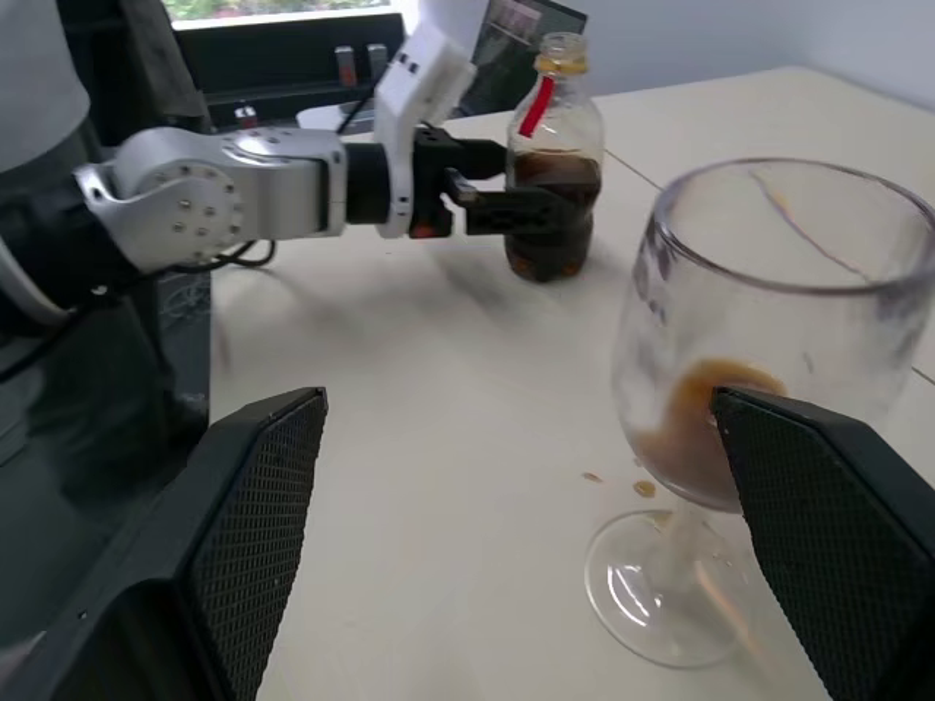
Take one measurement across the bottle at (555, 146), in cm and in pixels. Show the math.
Real size ~ 15.4 cm
Edge pixels: (550, 281), (560, 32)
Size in the image = sqrt((560 - 550)**2 + (281 - 32)**2) = 249 px
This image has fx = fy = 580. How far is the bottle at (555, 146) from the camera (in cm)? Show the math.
Depth = focal length * real size / size in the image = 580 * 15.4 / 249 = 35.9 cm
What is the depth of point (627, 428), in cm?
17.2
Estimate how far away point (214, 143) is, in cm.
30.3
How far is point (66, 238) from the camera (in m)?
0.28
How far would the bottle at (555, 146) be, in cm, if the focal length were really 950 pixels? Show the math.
Depth = focal length * real size / size in the image = 950 * 15.4 / 249 = 58.8 cm
